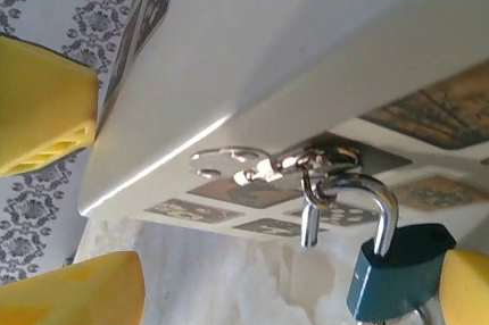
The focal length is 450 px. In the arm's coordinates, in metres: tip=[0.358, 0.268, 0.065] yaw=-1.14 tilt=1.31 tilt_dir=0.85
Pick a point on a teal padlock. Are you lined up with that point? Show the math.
Teal padlock: at (398, 268)
Going straight down, the gripper lands at: (388, 290)
Gap right in the picture ≈ 0.003 m
Gap up in the picture ≈ 0.004 m
Picture right, in the arm's axes = (cos(yaw), sin(yaw)) = (cos(-1.14), sin(-1.14)) = (0.418, -0.909)
Picture up, in the arm's axes = (-sin(yaw), cos(yaw)) = (0.909, 0.418)
Move = gap right × picture right + gap up × picture up = 0.003 × (0.418, -0.909) + 0.004 × (0.909, 0.418) = (0.005, -0.001) m
Goal = tip + move = (0.358, 0.268) + (0.005, -0.001) = (0.363, 0.267) m
Length of the move = √(0.005² + (-0.001)²) = 0.005 m
Lined up (within 0.02 m)? 0.005 < 0.02, so yes
